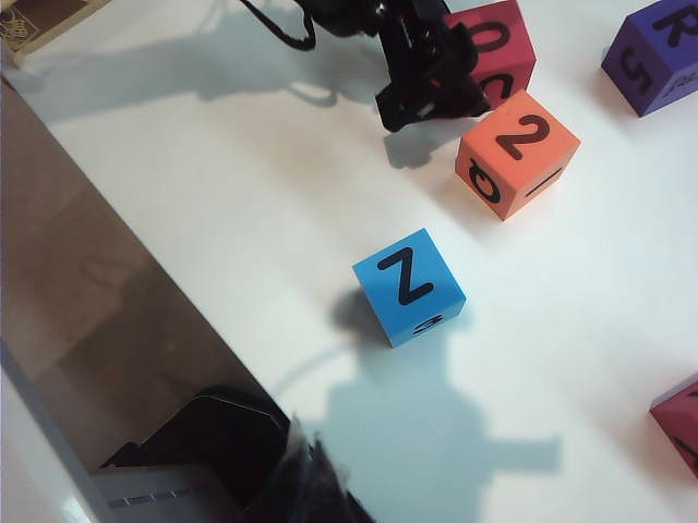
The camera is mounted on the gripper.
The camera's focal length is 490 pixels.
Query: Taking x as the pixel column, increasing rightward, which object would argmin over x return: the purple block @ (x=650, y=62) or the blue block @ (x=412, y=291)?
A) the blue block B) the purple block
Result: A) the blue block
Query: If I'm looking into the lens and want the purple block @ (x=650, y=62) moved next to the red block @ (x=503, y=73), do I move it to my right or left?
A) right B) left
Result: A) right
Query: Interpolating halfway from the blue block @ (x=412, y=291) toward the orange block @ (x=519, y=149), is the new point to the left or right of where you started?
A) left B) right
Result: B) right
